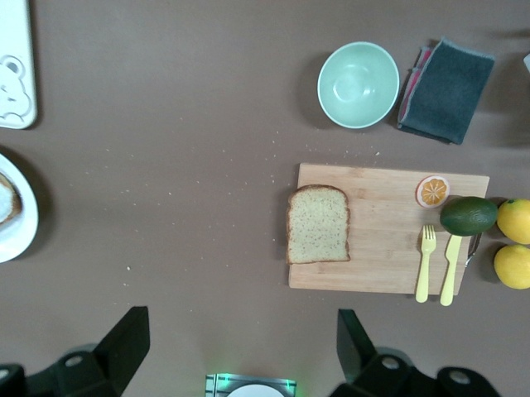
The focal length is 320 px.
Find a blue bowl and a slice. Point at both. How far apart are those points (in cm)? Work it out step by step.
Blue bowl: pixel (358, 88), depth: about 50.1 cm
Slice: pixel (317, 211), depth: about 54.3 cm
Difference across the image: about 20.2 cm
Depth difference = 54.3 - 50.1 = 4.2 cm
Total distance = sqrt(difference across the image^2 + depth difference^2) = sqrt(20.2^2 + 4.2^2) = 20.6 cm
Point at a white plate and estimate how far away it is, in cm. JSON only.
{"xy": [17, 233], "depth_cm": 57.5}
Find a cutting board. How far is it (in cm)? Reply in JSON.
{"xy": [387, 221], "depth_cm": 56.8}
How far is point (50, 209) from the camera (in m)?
0.576
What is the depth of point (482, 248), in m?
0.597
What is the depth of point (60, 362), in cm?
10.4
